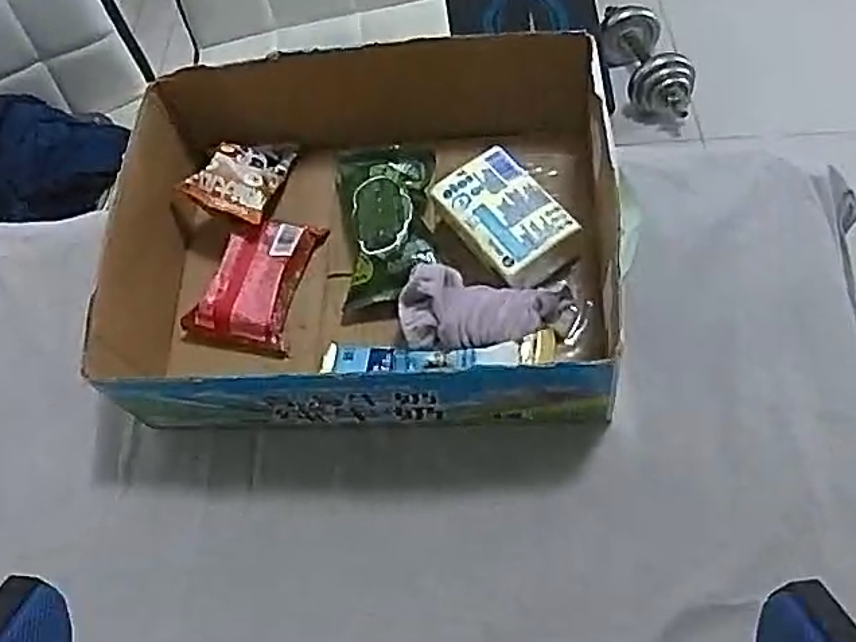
- If the arm picks up objects in order from the left of the image to the right, which does it grab first, the yellow-blue pack located at x=506, y=211 or the red packet located at x=257, y=286?
- The red packet.
- Moving the cardboard box located at x=116, y=256 which way, right or left, would make it less off-centre in the picture?
- Right.
- After a left-right mirror of this image, would the red packet located at x=257, y=286 sit in the left or right half?
- Right.
- Which image direction, right or left, takes a centred tool away from the orange snack bag located at x=240, y=182?
- Right.
